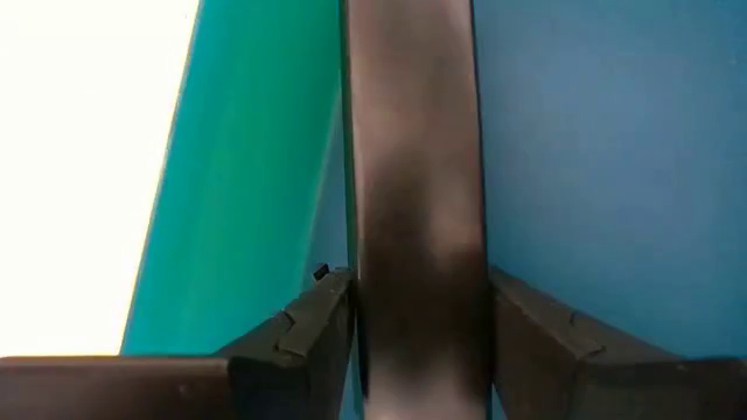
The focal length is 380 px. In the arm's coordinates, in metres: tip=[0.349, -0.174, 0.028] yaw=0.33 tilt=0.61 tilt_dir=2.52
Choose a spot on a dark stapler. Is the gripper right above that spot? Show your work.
Dark stapler: at (416, 175)
Going straight down, the gripper lands at: (411, 277)
Offset right in the picture ≈ 0.008 m
Offset up in the picture ≈ 0.024 m
Picture right, in the arm's axes = (cos(yaw), sin(yaw)) = (cos(0.33), sin(0.33)) = (0.946, 0.324)
Picture up, in the arm's axes = (-sin(yaw), cos(yaw)) = (-0.324, 0.946)
Move = offset right × picture right + offset up × picture up = 0.008 × (0.946, 0.324) + 0.024 × (-0.324, 0.946) = (0.000, 0.025) m
Target = tip + move = (0.349, -0.174) + (0.000, 0.025) = (0.349, -0.149) m
Length of the move = √(0.000² + 0.025²) = 0.025 m
Lined up (within 0.02 m)? 0.025 ≥ 0.02, so no
